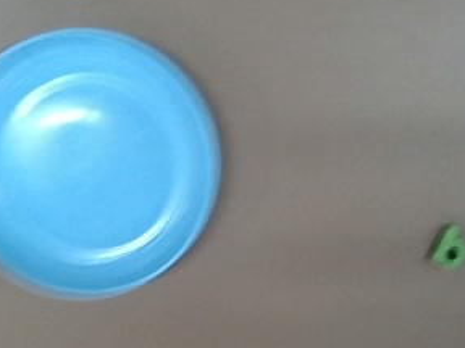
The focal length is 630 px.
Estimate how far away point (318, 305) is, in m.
0.510
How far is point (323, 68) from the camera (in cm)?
47.5
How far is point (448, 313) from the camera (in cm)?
51.3
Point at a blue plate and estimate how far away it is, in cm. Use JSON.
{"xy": [83, 150], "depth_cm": 47.8}
